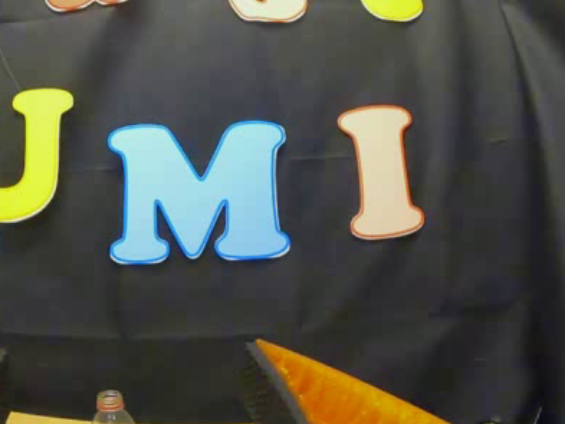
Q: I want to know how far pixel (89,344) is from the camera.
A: 82.7 cm.
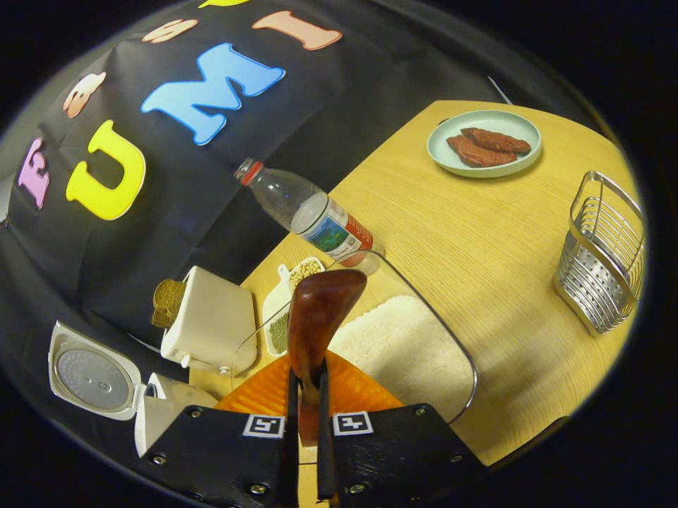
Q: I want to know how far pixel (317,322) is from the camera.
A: 8.7 cm.
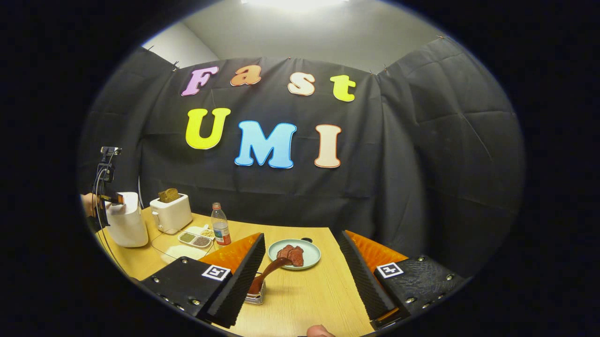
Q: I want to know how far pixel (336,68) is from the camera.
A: 85.4 cm.
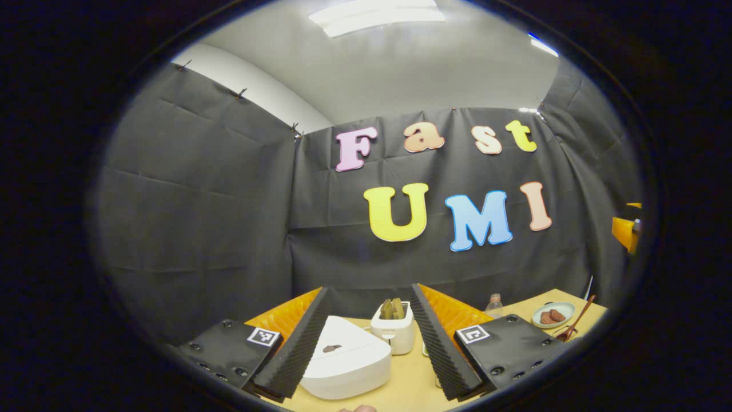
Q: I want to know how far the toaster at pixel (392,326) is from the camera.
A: 44.5 cm.
